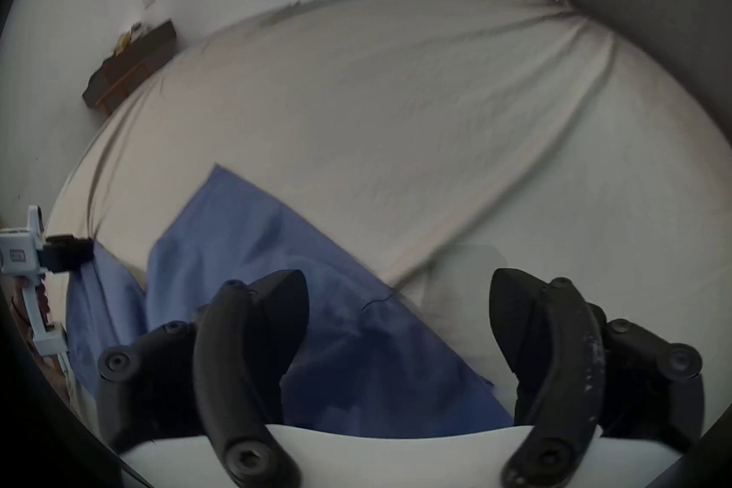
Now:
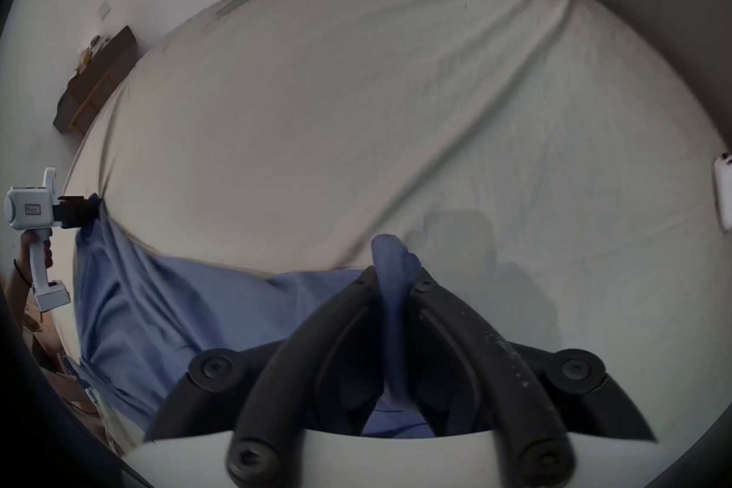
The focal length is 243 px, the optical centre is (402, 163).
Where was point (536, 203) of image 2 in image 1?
[592, 253]
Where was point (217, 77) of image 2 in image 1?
[255, 82]
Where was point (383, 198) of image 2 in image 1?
[431, 236]
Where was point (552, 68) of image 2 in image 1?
[602, 112]
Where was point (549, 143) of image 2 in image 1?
[604, 190]
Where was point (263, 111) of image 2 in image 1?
[301, 123]
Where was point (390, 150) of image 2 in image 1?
[442, 184]
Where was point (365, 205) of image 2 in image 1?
[410, 242]
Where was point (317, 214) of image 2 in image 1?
[352, 245]
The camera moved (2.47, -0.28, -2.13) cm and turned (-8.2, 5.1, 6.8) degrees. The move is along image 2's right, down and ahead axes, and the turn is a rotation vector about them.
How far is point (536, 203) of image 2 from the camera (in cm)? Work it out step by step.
Same point in image 1: (592, 253)
Lens distortion: too large to triangulate
Depth ≈ 17.5 cm
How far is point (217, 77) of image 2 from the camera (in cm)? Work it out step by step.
Same point in image 1: (255, 82)
Lens distortion: too large to triangulate
Depth ≈ 33.9 cm
